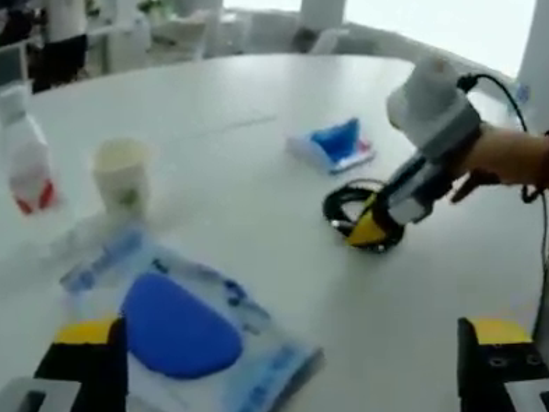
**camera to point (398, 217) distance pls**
252 millimetres

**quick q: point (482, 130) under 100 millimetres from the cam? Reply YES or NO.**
NO

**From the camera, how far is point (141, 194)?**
287 millimetres

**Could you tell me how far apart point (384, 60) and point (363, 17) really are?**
1165 millimetres

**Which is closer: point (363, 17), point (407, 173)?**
Point (407, 173)

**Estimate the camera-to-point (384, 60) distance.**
1569 millimetres

